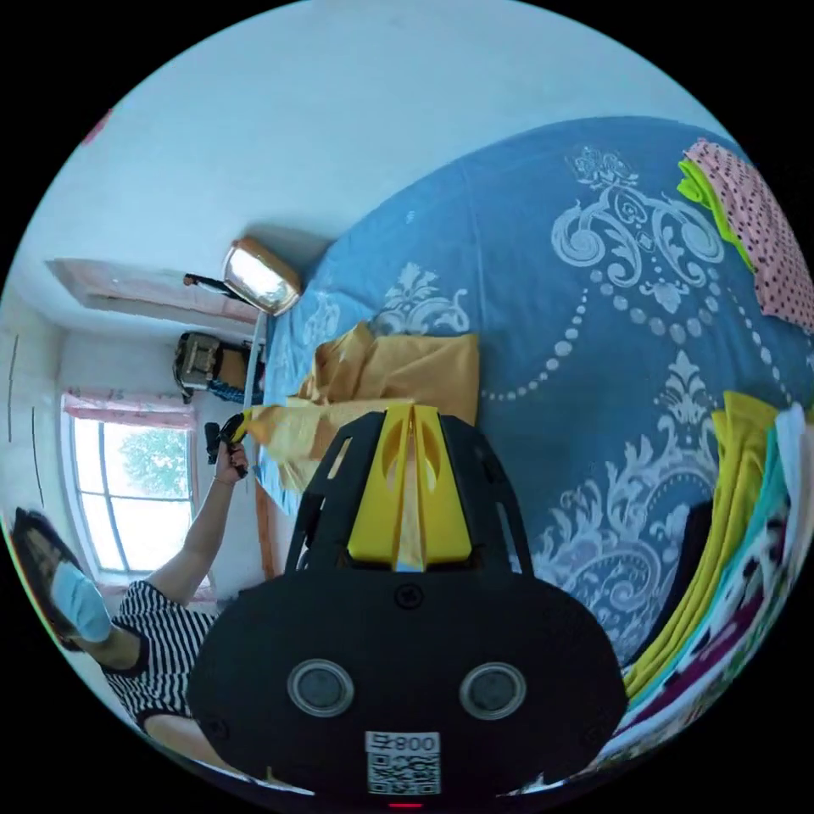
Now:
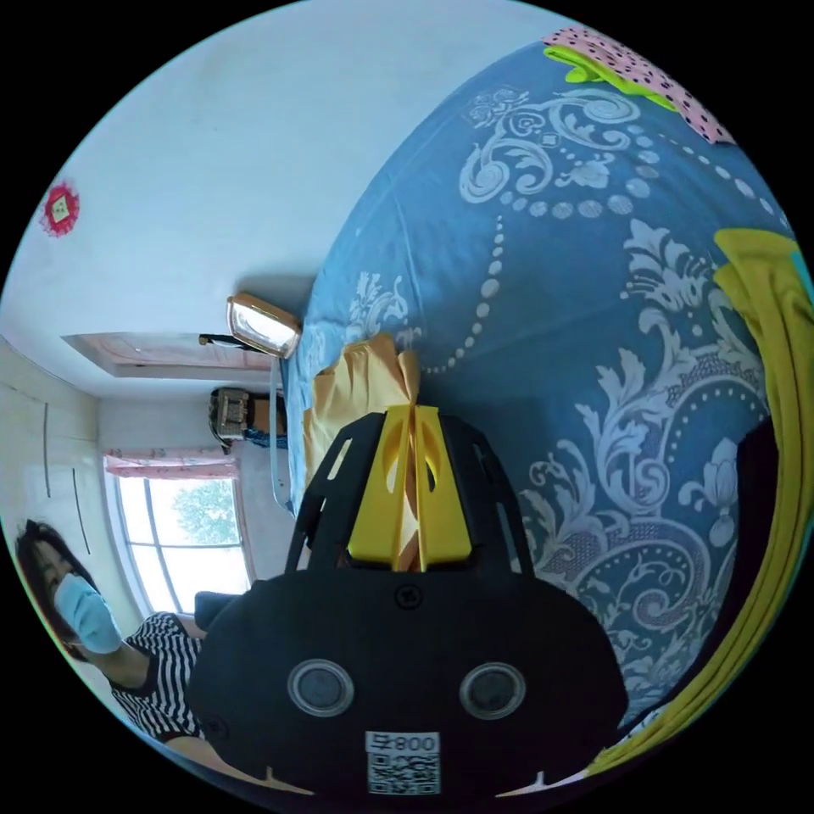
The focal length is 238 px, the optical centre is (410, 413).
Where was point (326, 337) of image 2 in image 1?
[341, 311]
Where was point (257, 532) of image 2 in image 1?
[207, 488]
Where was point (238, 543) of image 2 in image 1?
[187, 498]
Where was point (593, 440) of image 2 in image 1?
[610, 485]
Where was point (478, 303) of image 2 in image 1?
[549, 356]
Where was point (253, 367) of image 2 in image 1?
[230, 315]
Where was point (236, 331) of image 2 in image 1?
[229, 277]
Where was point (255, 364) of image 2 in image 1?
[234, 312]
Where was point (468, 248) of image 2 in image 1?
[548, 302]
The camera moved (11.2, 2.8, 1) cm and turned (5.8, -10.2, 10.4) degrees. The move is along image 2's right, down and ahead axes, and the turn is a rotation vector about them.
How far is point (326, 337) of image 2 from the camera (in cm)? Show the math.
Same point in image 1: (341, 311)
Lens distortion: too large to triangulate
Estimated depth ≈ 56.8 cm
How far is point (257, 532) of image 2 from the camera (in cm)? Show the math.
Same point in image 1: (207, 488)
Lens distortion: too large to triangulate
Estimated depth ≈ 245.3 cm
